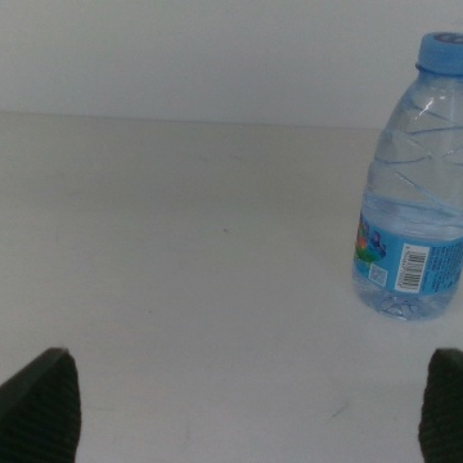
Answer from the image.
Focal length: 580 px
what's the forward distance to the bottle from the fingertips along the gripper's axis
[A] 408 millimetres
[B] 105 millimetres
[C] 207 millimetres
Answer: [C]
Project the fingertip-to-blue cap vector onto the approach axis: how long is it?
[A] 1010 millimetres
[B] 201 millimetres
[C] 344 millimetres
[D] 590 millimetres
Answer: [B]
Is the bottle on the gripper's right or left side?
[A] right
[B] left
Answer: [A]
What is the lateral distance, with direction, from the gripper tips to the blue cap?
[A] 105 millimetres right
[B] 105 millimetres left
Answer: [A]
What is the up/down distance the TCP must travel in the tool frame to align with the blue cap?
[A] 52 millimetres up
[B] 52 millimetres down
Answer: [A]
